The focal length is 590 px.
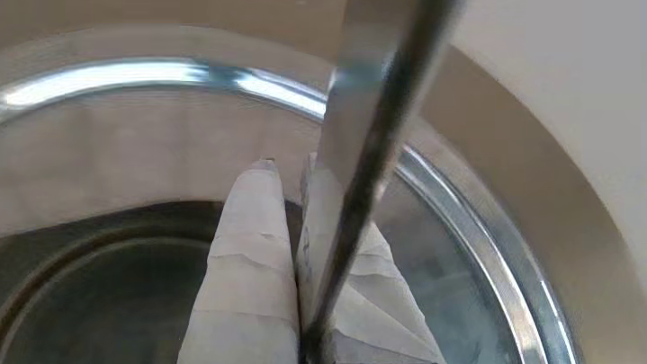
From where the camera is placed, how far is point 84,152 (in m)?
0.170

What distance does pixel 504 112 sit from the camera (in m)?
0.211

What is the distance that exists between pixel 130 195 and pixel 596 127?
0.163 meters

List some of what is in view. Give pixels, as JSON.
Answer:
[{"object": "handle shaft", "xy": [381, 104]}]

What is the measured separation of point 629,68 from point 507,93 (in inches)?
2.10

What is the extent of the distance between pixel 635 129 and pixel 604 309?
6.8 cm

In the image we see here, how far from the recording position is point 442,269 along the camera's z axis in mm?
190

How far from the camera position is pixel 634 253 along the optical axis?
0.698 feet

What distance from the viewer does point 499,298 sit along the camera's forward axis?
0.191 m

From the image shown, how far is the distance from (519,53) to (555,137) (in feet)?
0.107

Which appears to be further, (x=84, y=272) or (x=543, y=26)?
(x=543, y=26)

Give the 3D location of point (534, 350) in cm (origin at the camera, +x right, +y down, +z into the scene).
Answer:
(6.4, 5.2, 18.9)

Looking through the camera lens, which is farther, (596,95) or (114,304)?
(596,95)

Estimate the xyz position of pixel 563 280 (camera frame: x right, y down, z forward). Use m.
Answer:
(0.076, 0.032, 0.199)

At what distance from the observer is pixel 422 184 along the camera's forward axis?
194mm

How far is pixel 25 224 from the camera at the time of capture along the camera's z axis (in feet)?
0.528

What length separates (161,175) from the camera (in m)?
0.175
